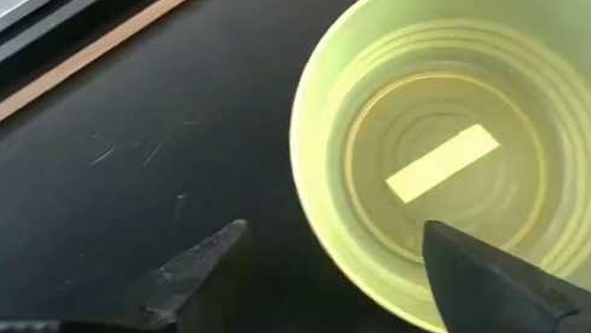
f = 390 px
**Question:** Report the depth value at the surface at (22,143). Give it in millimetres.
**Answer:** 185 mm

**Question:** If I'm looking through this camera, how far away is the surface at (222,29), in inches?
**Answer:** 7.4 in

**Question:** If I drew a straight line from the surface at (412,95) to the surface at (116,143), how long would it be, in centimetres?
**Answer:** 13.3 cm

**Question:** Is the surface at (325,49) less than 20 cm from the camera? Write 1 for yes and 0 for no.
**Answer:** 1

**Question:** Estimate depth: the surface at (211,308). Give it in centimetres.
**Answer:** 7.4 cm

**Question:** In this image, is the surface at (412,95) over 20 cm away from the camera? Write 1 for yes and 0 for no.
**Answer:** 0

